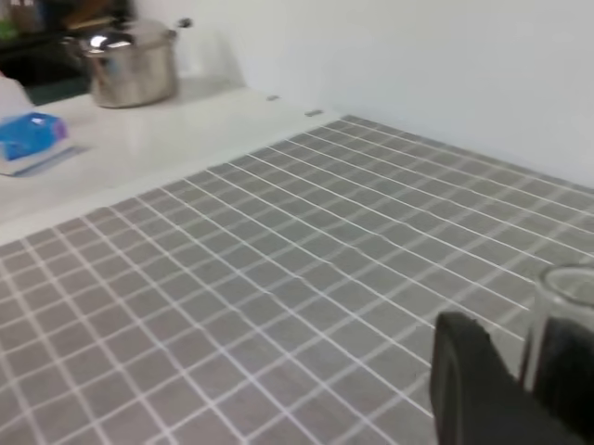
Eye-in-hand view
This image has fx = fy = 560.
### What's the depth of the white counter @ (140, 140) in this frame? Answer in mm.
1066 mm

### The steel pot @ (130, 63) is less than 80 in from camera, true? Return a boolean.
True

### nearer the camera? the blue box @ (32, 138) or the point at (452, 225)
The point at (452, 225)

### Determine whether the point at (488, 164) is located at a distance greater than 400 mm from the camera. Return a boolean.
True

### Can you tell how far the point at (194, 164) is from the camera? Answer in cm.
93 cm

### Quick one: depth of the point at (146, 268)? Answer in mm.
650 mm

